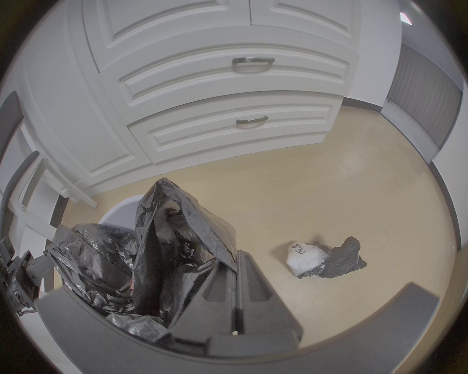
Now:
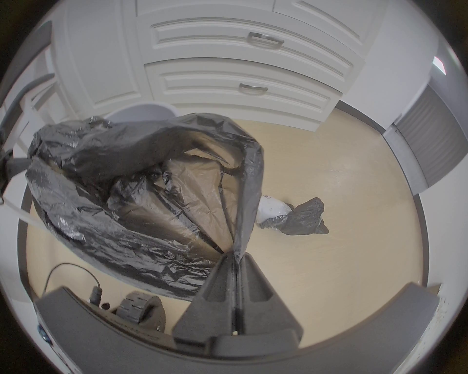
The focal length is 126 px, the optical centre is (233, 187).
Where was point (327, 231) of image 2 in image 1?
[365, 265]
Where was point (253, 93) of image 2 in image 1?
[253, 126]
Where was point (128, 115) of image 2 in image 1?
[127, 213]
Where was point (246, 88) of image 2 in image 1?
[243, 123]
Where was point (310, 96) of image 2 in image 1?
[312, 110]
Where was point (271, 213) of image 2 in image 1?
[308, 267]
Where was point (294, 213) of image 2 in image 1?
[331, 260]
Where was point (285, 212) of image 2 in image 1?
[321, 260]
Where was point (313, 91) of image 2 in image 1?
[314, 104]
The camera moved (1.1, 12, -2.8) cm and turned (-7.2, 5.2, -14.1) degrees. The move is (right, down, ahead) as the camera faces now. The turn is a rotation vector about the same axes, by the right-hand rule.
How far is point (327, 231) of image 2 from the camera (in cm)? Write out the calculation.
Same point in image 1: (365, 265)
Lens distortion: too large to triangulate
Estimated depth ~ 26.4 cm
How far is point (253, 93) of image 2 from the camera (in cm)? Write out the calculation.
Same point in image 1: (253, 126)
Lens distortion: too large to triangulate
Estimated depth ~ 42.3 cm
